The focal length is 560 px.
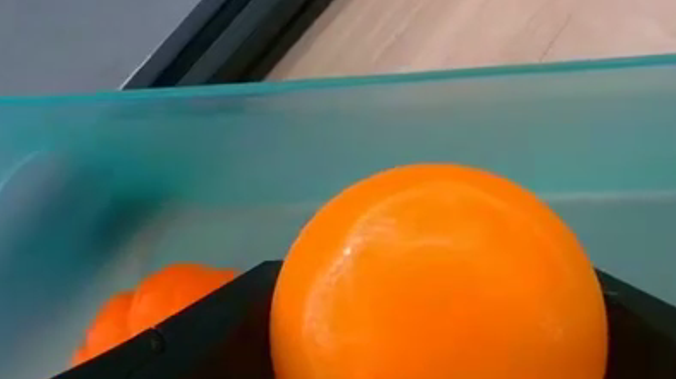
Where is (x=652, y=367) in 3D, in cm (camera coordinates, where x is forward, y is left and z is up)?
(7.3, -4.3, -2.4)

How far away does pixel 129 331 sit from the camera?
0.119 metres

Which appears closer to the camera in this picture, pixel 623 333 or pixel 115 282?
pixel 623 333

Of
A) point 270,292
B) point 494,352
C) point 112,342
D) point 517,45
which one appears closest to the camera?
point 494,352

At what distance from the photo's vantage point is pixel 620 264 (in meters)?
0.133

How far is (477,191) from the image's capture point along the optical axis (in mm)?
75

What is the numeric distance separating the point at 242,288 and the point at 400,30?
9.9cm

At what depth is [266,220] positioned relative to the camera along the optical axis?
6.12 inches

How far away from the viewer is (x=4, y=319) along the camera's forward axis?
13.1 cm

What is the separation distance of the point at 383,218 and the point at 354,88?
0.034 metres

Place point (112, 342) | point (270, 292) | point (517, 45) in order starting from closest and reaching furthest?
1. point (270, 292)
2. point (112, 342)
3. point (517, 45)

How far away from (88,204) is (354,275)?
93mm

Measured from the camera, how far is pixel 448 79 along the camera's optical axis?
0.098 m

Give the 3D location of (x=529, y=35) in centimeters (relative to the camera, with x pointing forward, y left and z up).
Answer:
(15.1, -5.3, 4.3)

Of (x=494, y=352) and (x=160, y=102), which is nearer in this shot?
(x=494, y=352)

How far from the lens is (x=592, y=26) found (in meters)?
0.148

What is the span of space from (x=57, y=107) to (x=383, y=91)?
62 mm

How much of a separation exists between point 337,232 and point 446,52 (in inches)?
3.78

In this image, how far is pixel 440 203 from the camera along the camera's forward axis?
7.4cm

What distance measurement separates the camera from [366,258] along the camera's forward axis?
0.073 metres

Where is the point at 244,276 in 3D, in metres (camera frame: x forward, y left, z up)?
(0.096, 0.016, -0.015)

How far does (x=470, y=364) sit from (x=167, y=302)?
76mm

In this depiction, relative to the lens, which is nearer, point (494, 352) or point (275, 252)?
point (494, 352)
